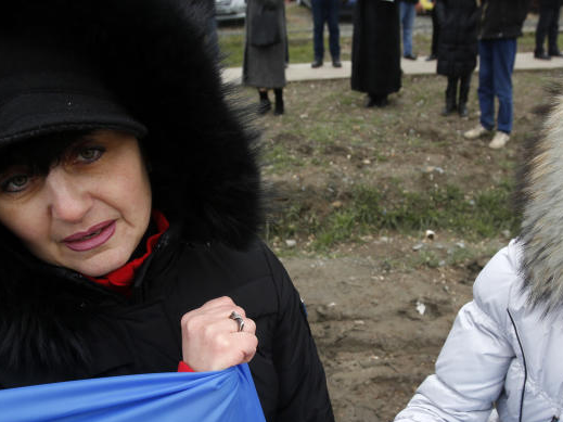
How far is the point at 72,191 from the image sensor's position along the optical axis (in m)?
1.19

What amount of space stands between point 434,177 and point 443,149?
0.75 metres

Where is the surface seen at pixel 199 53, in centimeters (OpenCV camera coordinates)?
(-17, -34, 135)

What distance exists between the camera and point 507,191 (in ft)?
17.7

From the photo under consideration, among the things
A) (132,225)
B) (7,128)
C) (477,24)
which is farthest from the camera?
(477,24)

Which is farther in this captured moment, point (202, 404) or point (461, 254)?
point (461, 254)

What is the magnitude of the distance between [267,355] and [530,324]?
0.63 meters

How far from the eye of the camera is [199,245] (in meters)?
1.46

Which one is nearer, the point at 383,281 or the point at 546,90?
the point at 546,90

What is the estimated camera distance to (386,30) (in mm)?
7219

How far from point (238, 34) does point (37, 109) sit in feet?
41.4

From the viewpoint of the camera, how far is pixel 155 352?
4.37 ft

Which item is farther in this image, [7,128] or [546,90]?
[546,90]

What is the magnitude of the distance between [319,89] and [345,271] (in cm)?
482

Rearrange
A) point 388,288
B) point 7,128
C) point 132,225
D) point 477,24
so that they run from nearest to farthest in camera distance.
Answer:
point 7,128, point 132,225, point 388,288, point 477,24

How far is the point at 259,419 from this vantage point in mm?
1181

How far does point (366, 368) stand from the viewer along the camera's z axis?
3.36 meters

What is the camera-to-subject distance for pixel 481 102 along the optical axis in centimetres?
640

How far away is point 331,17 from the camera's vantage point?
928cm

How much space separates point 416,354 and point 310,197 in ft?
7.19

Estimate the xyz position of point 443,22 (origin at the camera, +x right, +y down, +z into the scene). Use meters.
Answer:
(1.90, -2.22, 6.83)

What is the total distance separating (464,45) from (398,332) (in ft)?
14.1

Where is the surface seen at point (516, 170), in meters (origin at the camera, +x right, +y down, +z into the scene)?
(0.61, -0.11, 1.47)
